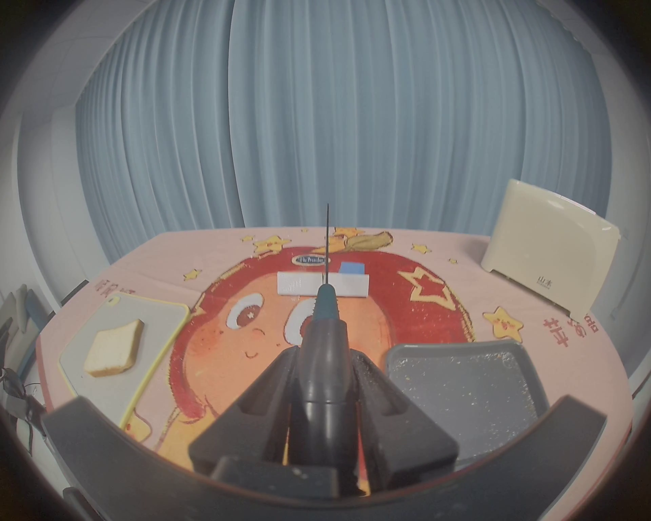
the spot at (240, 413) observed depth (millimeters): 43
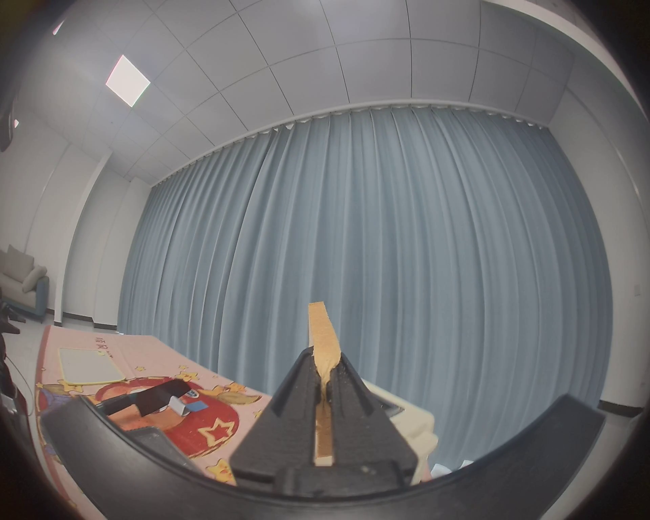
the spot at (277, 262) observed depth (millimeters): 1162
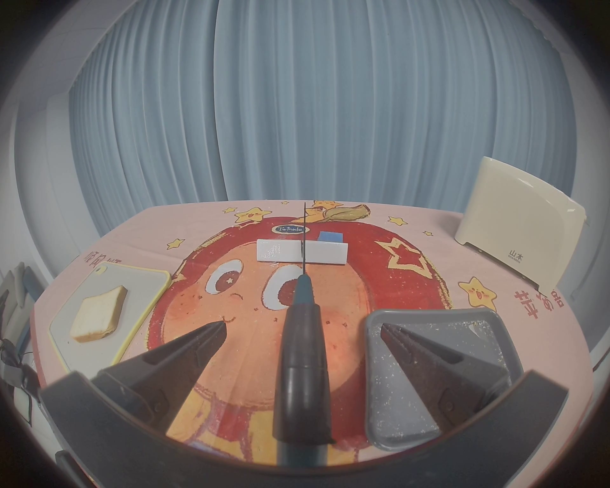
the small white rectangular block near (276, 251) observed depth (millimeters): 210
